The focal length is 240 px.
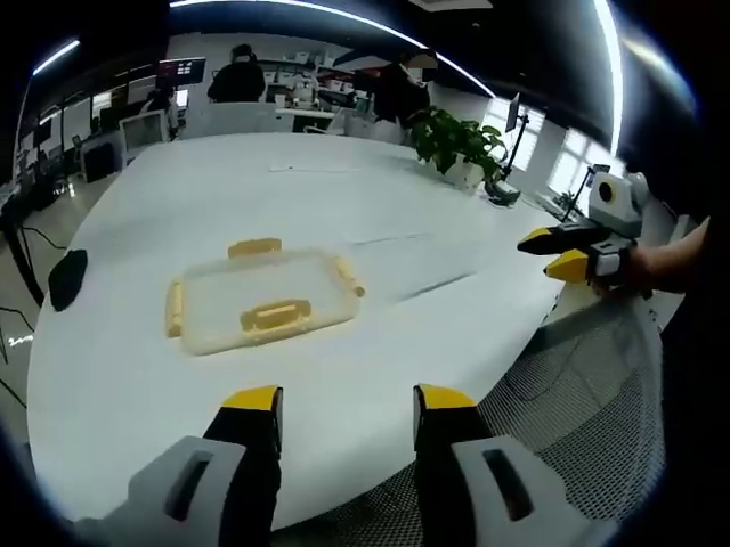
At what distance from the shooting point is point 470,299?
0.30 metres

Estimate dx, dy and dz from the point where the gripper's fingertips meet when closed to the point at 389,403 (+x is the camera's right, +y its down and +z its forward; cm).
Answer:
(2.7, 5.2, 4.8)

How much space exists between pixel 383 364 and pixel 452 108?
6995 millimetres

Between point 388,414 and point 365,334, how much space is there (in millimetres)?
79

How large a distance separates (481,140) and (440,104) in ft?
20.90

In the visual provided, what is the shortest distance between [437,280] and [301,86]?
5.29 m

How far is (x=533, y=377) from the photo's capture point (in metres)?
0.23

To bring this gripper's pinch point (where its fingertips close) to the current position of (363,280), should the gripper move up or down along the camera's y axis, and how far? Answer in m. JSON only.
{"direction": "up", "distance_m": 0.044}

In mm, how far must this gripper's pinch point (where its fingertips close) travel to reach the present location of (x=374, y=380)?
75

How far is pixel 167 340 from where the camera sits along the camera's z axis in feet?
0.51

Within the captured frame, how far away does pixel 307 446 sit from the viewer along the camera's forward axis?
0.13 meters

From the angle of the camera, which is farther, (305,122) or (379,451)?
(305,122)

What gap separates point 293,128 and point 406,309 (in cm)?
338.8

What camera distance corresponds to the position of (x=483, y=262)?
39.3 centimetres

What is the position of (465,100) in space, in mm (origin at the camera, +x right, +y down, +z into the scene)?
(2774, -4539, 4582)

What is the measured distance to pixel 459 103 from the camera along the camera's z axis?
4738mm

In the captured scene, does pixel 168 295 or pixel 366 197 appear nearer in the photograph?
pixel 168 295

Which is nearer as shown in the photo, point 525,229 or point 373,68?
point 525,229

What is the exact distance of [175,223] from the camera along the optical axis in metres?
0.28

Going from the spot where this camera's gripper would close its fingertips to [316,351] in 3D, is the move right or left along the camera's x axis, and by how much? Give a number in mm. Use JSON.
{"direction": "left", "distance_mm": 34}

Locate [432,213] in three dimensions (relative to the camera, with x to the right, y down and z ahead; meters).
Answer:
(0.163, -0.137, 0.505)

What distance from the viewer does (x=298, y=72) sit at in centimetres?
371.7

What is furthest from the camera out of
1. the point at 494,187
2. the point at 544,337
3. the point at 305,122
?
the point at 305,122

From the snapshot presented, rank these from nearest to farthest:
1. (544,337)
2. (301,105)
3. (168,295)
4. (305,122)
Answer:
(168,295), (544,337), (305,122), (301,105)

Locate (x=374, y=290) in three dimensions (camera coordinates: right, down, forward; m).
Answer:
(0.018, 0.016, 0.272)

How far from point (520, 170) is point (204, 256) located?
611.5cm

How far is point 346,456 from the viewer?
13.3 centimetres
